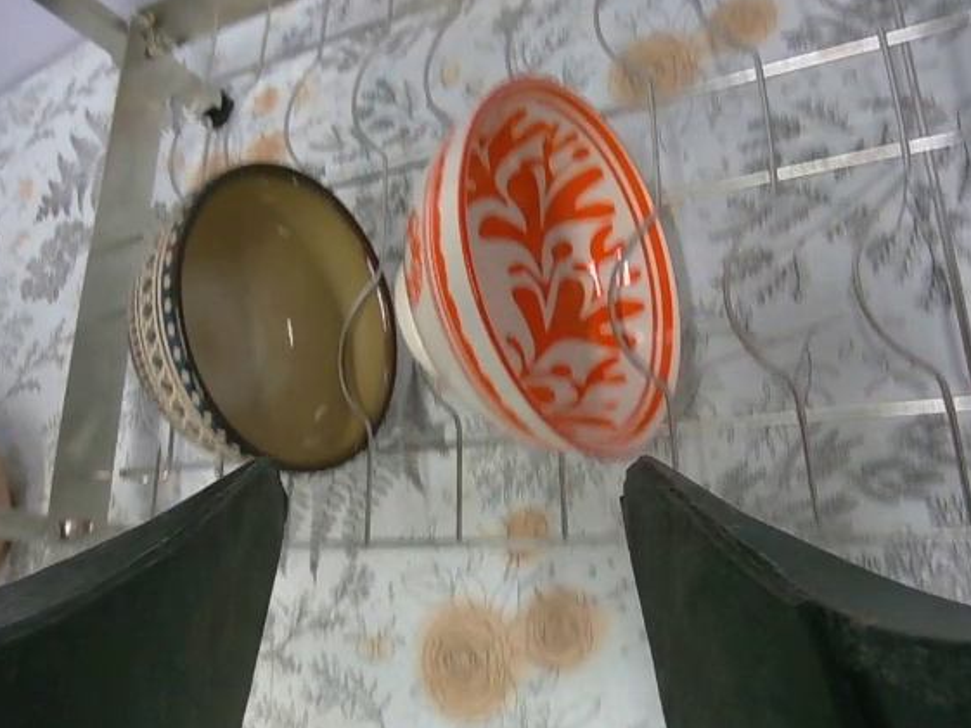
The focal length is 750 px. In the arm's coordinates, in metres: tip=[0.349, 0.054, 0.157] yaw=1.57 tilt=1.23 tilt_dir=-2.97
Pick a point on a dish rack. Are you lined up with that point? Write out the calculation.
Dish rack: pixel (802, 80)
Where the gripper would land if lowered vertically: (644, 544)
Offset right in the picture ~ 0.080 m
Offset up in the picture ~ 0.179 m
Picture right, in the arm's axes = (cos(yaw), sin(yaw)) = (cos(1.57), sin(1.57)) = (0.001, 1.000)
Picture up, in the arm's axes = (-sin(yaw), cos(yaw)) = (-1.000, 0.001)
Move = offset right * picture right + offset up * picture up = 0.080 * (0.001, 1.000) + 0.179 * (-1.000, 0.001) = (-0.179, 0.080) m
Goal = tip + move = (0.349, 0.054) + (-0.179, 0.080) = (0.170, 0.134) m
Distance to move = sqrt((-0.179)**2 + 0.080**2) = 0.196 m
Lined up (within 0.02 m)? 0.196 >= 0.02, so no
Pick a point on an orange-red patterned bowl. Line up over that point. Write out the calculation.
Orange-red patterned bowl: pixel (532, 210)
Where the gripper would land if lowered vertically: (644, 544)
Offset right in the picture ~ -0.006 m
Offset up in the picture ~ 0.098 m
Picture right, in the arm's axes = (cos(yaw), sin(yaw)) = (cos(1.57), sin(1.57)) = (0.001, 1.000)
Picture up, in the arm's axes = (-sin(yaw), cos(yaw)) = (-1.000, 0.001)
Move = offset right * picture right + offset up * picture up = -0.006 * (0.001, 1.000) + 0.098 * (-1.000, 0.001) = (-0.098, -0.006) m
Goal = tip + move = (0.349, 0.054) + (-0.098, -0.006) = (0.251, 0.048) m
Distance to move = sqrt((-0.098)**2 + (-0.006)**2) = 0.098 m
Lined up before the move (within 0.02 m)? 0.098 >= 0.02, so no
